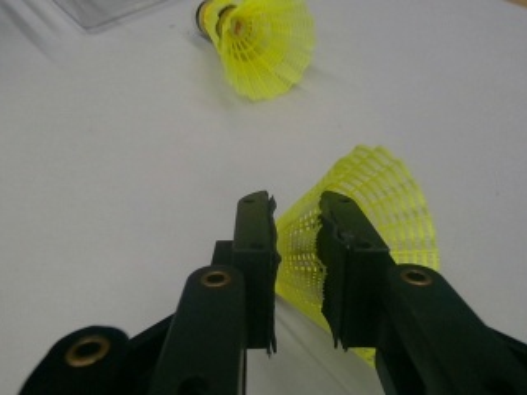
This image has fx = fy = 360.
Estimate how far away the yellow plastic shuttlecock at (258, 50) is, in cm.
24.5
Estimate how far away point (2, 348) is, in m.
0.150
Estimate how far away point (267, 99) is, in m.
0.243
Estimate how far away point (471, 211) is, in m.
0.186
